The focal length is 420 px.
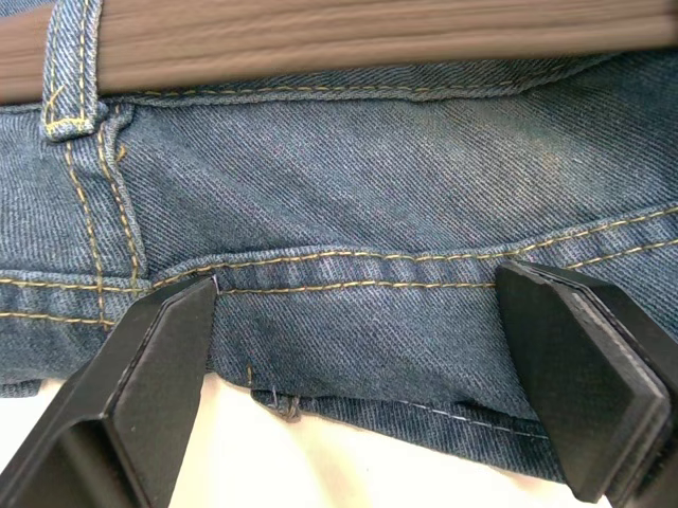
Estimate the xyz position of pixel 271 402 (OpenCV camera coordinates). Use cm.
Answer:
(-1.7, 3.9, 10.4)

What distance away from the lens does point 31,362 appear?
0.10 m

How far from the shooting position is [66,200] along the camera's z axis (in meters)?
0.10

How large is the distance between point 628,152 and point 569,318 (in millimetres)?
62

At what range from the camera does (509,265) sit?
0.10 meters

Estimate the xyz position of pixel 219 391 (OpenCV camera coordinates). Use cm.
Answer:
(-3.0, 3.7, 10.6)

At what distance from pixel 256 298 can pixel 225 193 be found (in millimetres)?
28

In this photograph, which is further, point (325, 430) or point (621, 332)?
point (325, 430)

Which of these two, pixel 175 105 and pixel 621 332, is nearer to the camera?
pixel 621 332

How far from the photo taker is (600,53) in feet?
0.29

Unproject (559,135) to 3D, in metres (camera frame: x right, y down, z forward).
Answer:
(0.059, -0.030, 0.109)

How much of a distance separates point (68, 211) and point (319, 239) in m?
0.06

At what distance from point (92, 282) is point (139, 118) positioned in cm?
4.1

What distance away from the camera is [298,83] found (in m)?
0.11

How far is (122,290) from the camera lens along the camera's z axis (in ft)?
0.33

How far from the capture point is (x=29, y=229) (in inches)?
4.03

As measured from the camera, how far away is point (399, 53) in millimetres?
95

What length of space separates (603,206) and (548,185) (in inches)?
0.60

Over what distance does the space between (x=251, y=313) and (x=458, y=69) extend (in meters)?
0.08

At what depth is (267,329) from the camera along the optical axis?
101 millimetres

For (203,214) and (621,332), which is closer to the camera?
(621,332)
